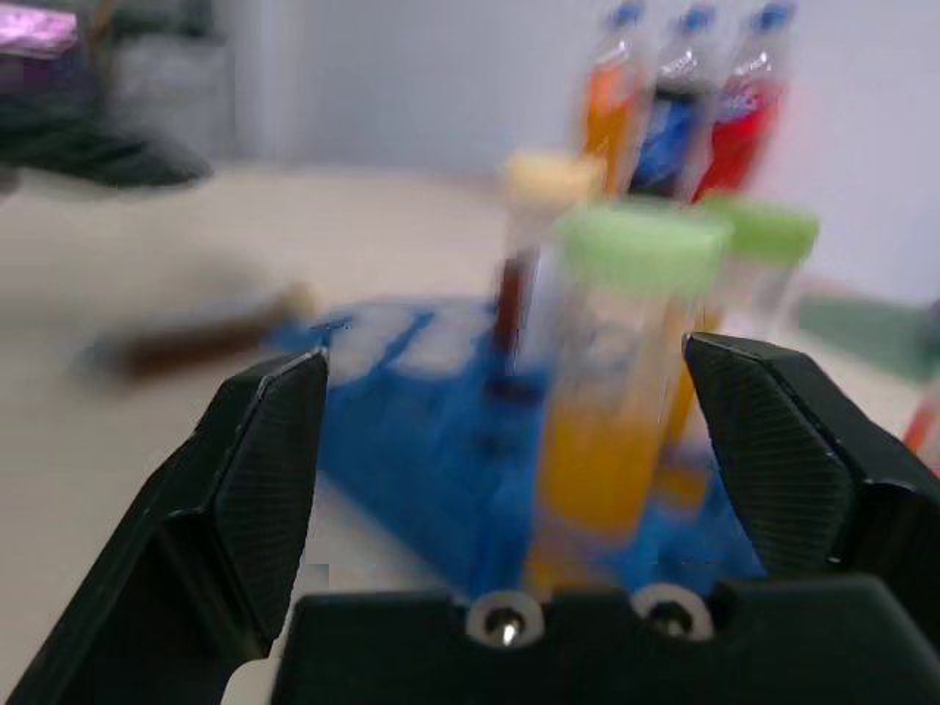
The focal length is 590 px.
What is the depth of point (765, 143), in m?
0.62
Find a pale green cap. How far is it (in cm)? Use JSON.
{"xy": [638, 248], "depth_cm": 10.9}
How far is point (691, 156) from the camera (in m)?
0.65
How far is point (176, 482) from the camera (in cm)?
6.2
